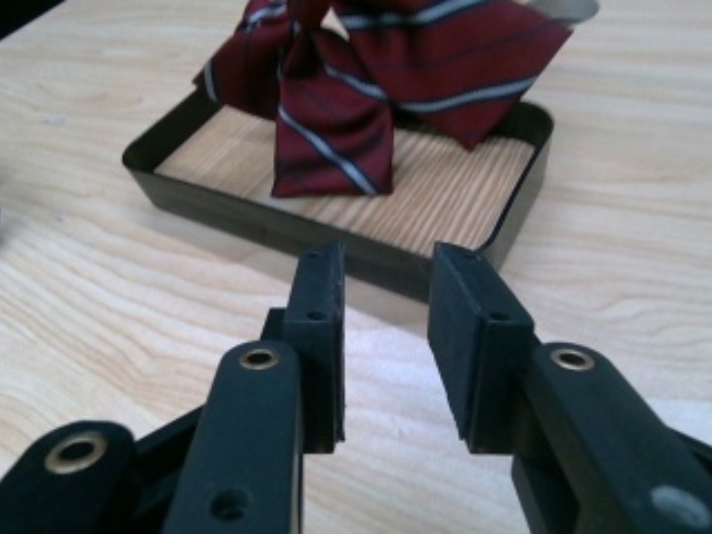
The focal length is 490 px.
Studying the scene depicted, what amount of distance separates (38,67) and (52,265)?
292 mm

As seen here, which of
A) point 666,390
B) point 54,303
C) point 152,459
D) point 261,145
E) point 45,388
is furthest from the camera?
point 261,145

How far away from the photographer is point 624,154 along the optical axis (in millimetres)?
222

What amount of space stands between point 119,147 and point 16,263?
3.95 inches

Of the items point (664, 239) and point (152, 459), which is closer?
point (152, 459)

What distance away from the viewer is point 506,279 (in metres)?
0.19

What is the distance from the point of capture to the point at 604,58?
0.27 meters

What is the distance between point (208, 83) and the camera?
22.2 centimetres

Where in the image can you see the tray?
[323,236]

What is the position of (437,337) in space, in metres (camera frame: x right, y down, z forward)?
(0.016, 0.014, 0.098)

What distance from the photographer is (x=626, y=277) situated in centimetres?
18.2

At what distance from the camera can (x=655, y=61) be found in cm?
26.2

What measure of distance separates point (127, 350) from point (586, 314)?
0.606ft

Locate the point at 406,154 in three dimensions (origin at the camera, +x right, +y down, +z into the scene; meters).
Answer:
(0.024, -0.055, 0.237)

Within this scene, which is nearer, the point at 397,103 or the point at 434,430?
the point at 434,430

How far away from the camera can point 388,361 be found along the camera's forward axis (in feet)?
0.59

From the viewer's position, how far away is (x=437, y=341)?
98 millimetres

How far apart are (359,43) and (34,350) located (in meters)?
0.20
